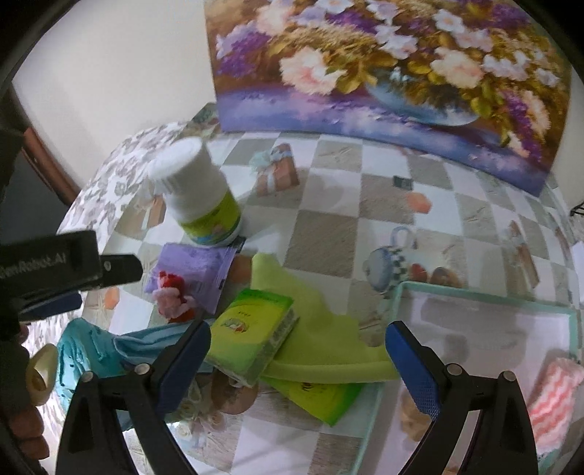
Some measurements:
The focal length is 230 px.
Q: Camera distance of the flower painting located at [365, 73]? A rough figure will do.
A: ~8 inches
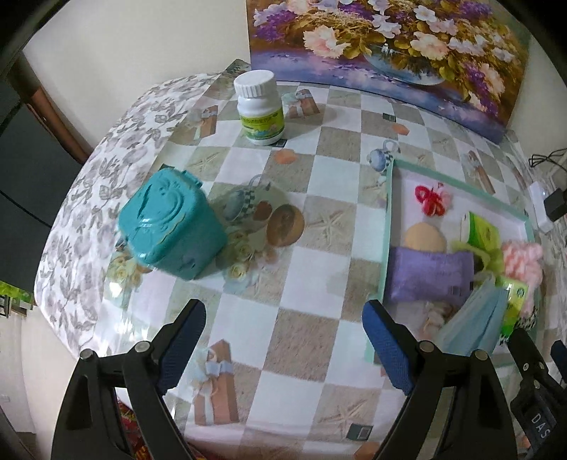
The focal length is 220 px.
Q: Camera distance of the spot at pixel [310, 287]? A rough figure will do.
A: ~9 inches
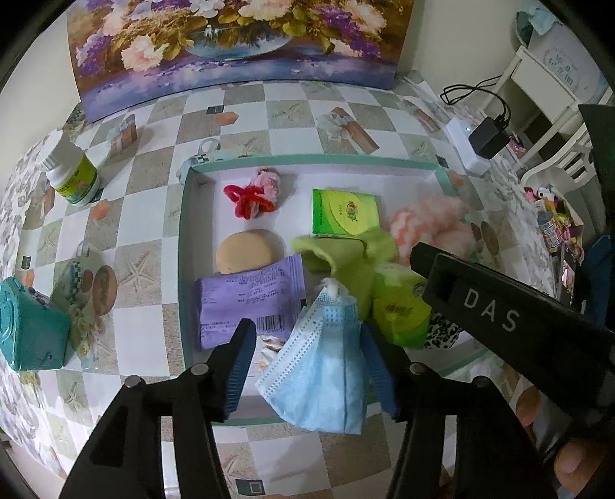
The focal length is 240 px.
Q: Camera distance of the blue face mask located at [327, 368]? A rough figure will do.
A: ~5 inches
